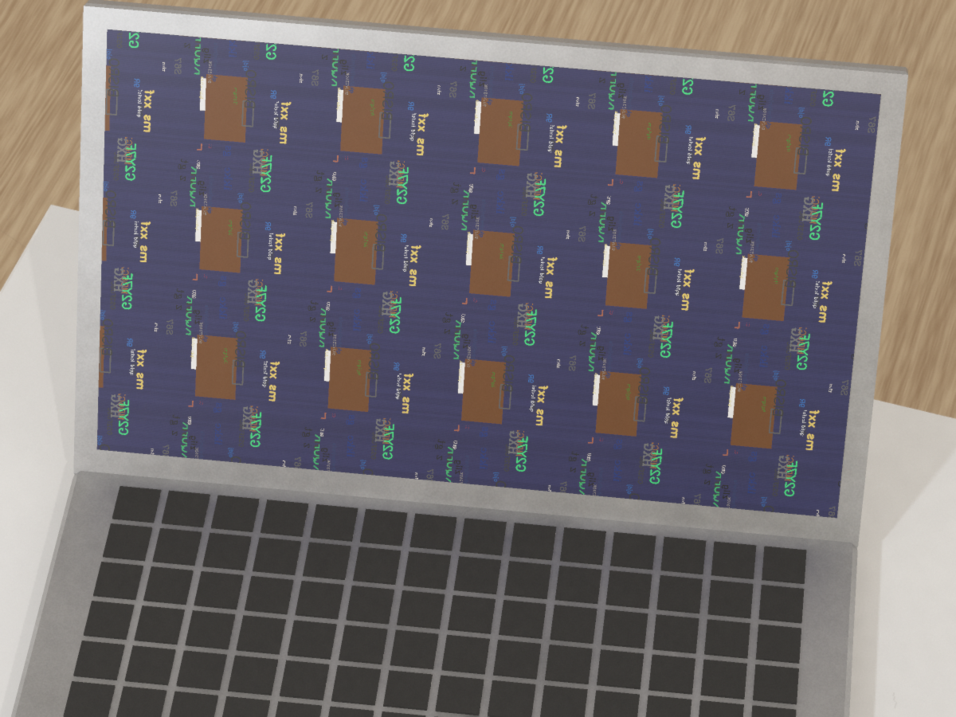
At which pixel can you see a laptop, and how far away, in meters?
[464,374], 1.297 meters

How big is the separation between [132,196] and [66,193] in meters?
1.532

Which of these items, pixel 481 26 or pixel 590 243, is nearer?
pixel 590 243

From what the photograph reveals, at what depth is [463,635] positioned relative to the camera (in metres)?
1.273

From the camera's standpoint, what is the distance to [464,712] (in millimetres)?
1247

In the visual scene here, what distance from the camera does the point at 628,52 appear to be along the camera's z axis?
125.0 centimetres

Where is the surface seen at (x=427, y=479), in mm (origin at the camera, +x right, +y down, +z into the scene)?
(-19, 46, 1313)

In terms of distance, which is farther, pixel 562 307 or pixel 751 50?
pixel 751 50

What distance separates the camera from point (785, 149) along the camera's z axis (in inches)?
49.45

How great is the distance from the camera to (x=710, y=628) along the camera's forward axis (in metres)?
1.275

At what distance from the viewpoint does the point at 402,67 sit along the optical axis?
126.0cm

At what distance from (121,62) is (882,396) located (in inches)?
57.65

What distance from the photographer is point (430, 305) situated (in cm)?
129.0

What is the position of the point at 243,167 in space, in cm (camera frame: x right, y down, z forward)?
(-8.7, -7.1, 127.8)

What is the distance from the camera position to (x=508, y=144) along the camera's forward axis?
4.152 ft

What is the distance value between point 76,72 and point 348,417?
1642mm

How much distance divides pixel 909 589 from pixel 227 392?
0.269m

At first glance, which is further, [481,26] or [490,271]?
[481,26]
